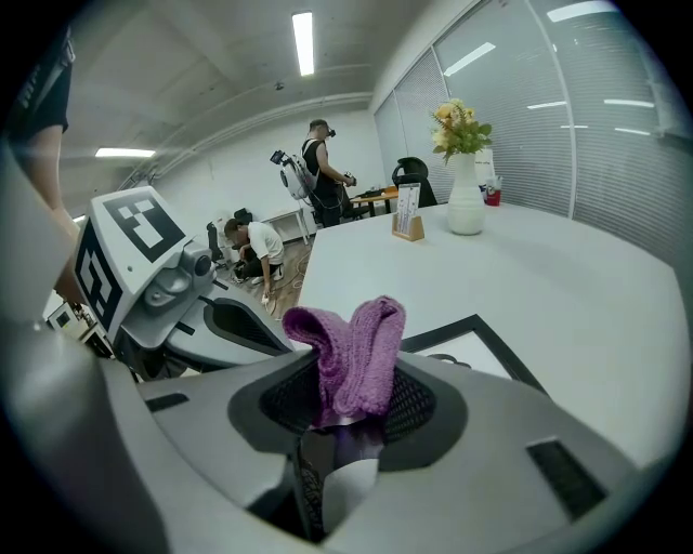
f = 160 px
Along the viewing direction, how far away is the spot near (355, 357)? Close to 0.08 meters.
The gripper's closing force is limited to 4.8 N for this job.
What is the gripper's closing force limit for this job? The closing force limit is 4.8 N.
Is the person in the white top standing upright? No, that person is crouching down near the floor.
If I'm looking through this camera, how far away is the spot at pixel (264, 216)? The camera is 3.46 meters from the spot at pixel (264, 216).
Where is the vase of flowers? The vase of flowers is on the white table.
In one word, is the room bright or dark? Bright
